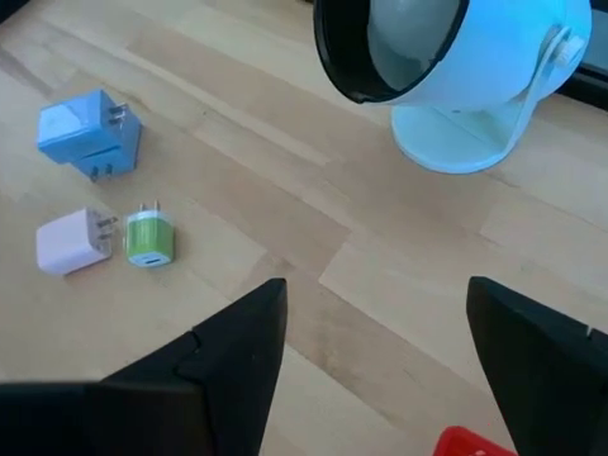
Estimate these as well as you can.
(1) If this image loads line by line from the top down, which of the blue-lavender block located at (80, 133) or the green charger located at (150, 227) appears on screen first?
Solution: the blue-lavender block
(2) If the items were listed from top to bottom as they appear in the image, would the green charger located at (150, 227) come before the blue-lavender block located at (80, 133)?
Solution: no
